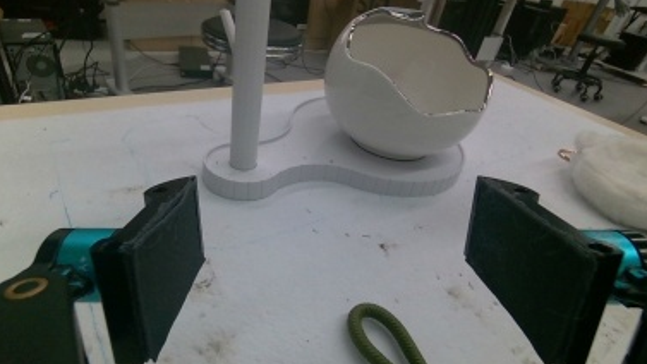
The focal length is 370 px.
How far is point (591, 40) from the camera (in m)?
3.071
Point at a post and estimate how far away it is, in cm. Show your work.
Location: (247, 74)
Endpoints: (232, 78), (263, 80)
Size in the image = sqrt((263 - 232)^2 + (80 - 78)^2) = 31 px
Physical size: about 2.0 cm
Depth = focal length * physical size / size in the image = 370 * 2.0 / 31 = 23.9 cm
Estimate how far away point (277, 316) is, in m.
0.194
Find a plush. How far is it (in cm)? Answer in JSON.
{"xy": [625, 184], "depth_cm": 33.4}
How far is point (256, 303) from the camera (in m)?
0.198
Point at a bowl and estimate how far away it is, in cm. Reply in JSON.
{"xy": [411, 84], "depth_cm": 35.9}
